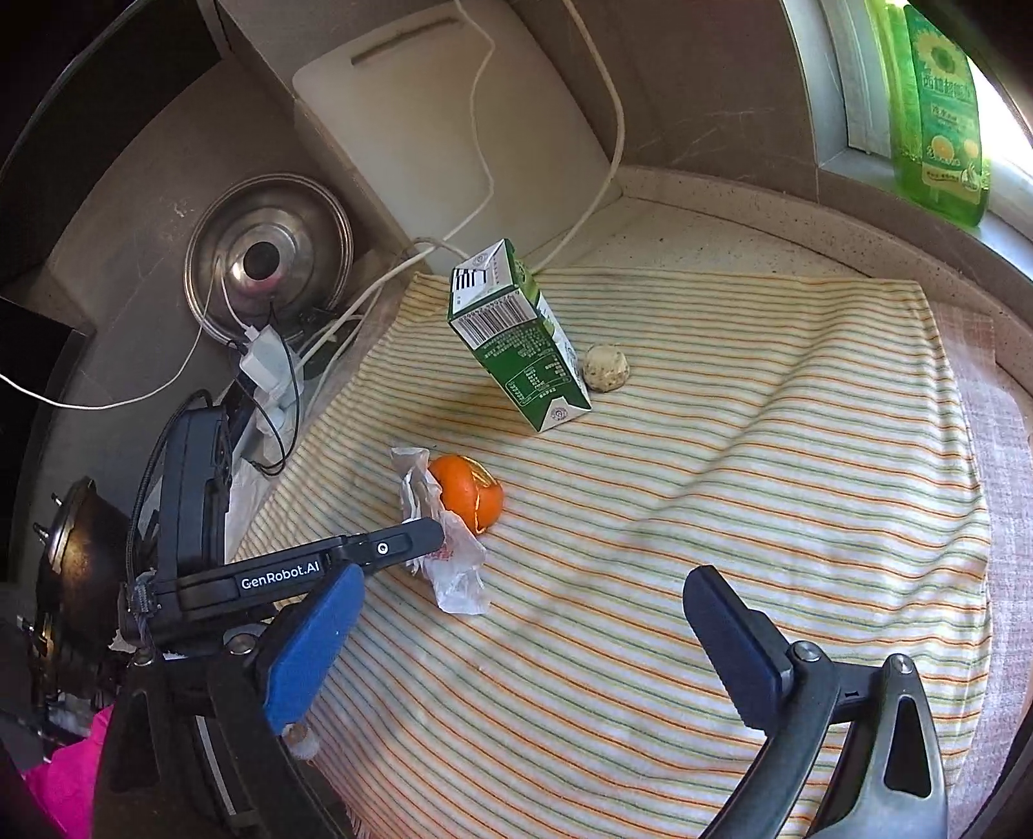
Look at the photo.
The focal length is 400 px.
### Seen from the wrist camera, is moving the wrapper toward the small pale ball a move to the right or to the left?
right

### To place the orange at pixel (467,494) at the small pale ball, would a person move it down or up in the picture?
up

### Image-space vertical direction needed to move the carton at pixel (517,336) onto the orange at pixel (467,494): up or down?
down

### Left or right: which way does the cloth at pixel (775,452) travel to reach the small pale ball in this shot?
left

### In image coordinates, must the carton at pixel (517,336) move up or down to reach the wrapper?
down

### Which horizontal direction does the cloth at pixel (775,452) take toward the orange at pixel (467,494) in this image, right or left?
left

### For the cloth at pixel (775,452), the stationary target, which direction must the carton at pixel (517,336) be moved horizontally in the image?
right

